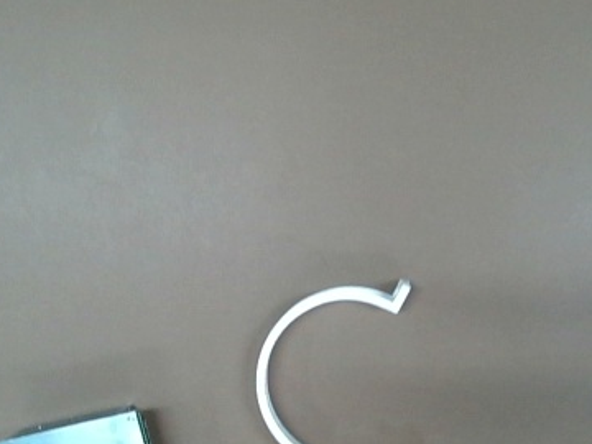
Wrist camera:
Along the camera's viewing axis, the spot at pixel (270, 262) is 57 centimetres out.
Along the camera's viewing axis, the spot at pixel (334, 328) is 56 centimetres out.
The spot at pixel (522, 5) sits 56 centimetres from the camera.
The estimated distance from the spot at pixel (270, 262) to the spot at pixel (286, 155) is 9 centimetres.
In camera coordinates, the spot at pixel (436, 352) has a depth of 56 centimetres.
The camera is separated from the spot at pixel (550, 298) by 55 centimetres.
